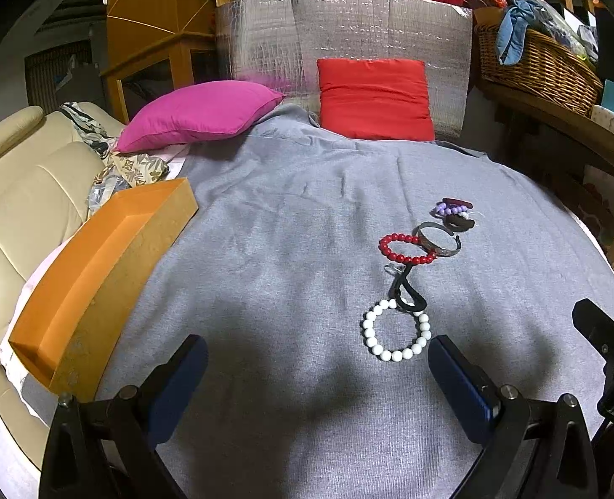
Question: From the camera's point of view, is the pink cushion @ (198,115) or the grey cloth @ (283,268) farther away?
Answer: I think the pink cushion.

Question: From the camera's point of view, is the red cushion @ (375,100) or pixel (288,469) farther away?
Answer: I think the red cushion @ (375,100).

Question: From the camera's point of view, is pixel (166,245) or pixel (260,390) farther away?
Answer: I think pixel (166,245).

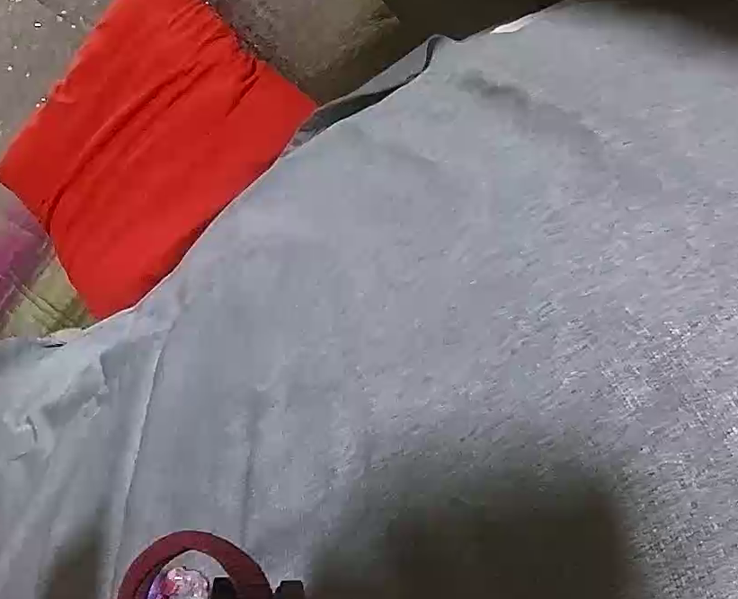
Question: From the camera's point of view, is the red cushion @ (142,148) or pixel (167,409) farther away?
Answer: I think the red cushion @ (142,148).

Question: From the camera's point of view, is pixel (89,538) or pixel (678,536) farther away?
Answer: I think pixel (89,538).

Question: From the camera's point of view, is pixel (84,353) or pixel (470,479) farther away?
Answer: I think pixel (84,353).

